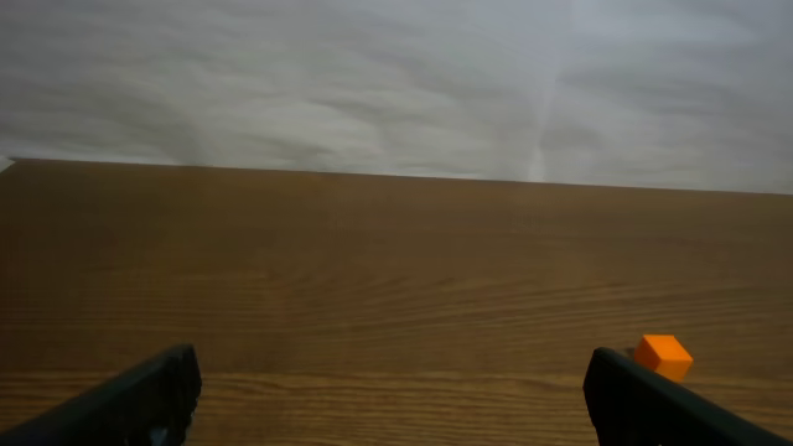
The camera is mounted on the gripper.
end effector tip to the small orange cube at (x=662, y=354) distance - 31 cm.
